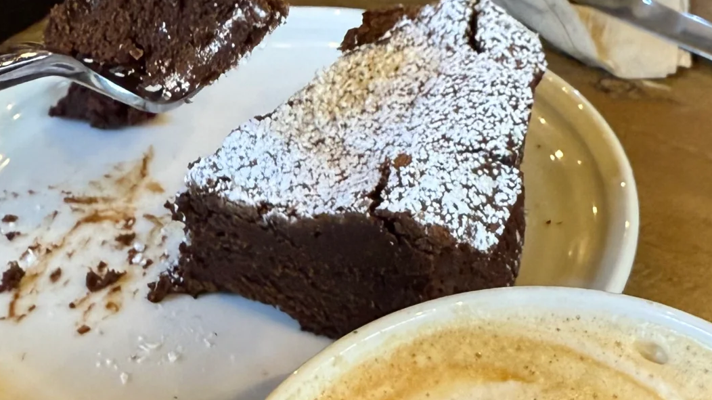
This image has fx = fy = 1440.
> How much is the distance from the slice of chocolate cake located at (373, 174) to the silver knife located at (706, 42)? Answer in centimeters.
About 12.5 centimetres
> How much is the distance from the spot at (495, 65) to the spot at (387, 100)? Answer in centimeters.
About 2.5 centimetres
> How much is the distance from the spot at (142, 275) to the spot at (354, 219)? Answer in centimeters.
About 5.6 centimetres
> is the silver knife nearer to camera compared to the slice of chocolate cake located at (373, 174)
Nope
